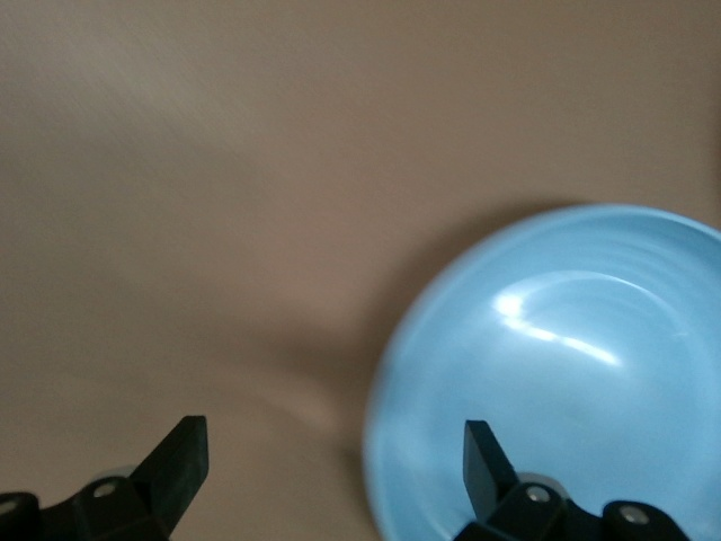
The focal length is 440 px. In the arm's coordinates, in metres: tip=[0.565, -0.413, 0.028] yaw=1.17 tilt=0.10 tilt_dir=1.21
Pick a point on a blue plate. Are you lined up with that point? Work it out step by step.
Blue plate: pixel (569, 333)
Going straight down, the gripper lands at: (334, 407)
Gap right in the picture ≈ 0.108 m
Gap up in the picture ≈ 0.030 m
Picture right, in the arm's axes = (cos(yaw), sin(yaw)) = (cos(1.17), sin(1.17)) = (0.390, 0.921)
Picture up, in the arm's axes = (-sin(yaw), cos(yaw)) = (-0.921, 0.390)
Move = gap right × picture right + gap up × picture up = 0.108 × (0.390, 0.921) + 0.030 × (-0.921, 0.390) = (0.014, 0.111) m
Target = tip + move = (0.565, -0.413) + (0.014, 0.111) = (0.579, -0.302) m
Distance to move = √(0.014² + 0.111²) = 0.112 m
Lined up (within 0.02 m)? 0.112 ≥ 0.02, so no
